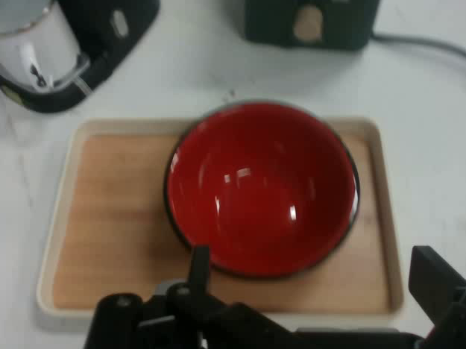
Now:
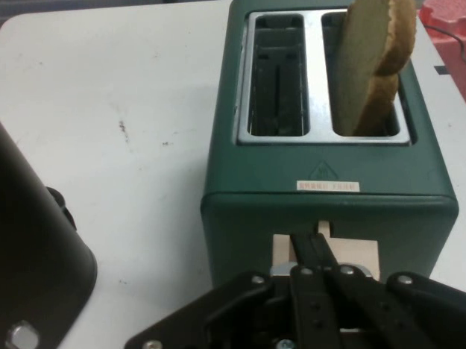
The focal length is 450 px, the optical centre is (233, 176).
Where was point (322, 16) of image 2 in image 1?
out of view
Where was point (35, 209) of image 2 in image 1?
out of view
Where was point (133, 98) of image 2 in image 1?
out of view
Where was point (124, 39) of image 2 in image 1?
out of view
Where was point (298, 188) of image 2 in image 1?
out of view
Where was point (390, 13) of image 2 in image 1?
out of view
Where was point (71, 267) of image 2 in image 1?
out of view
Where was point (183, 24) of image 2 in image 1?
out of view
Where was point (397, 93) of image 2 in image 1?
out of view
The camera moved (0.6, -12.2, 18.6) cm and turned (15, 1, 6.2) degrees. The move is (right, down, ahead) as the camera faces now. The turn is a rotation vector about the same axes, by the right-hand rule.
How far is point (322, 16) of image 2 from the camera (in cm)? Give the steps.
Match in image 1: out of view, so can't triangulate
Estimated depth ~ 33.4 cm
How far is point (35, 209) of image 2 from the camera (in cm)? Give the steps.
Match in image 1: out of view, so can't triangulate
Estimated depth ~ 28.5 cm
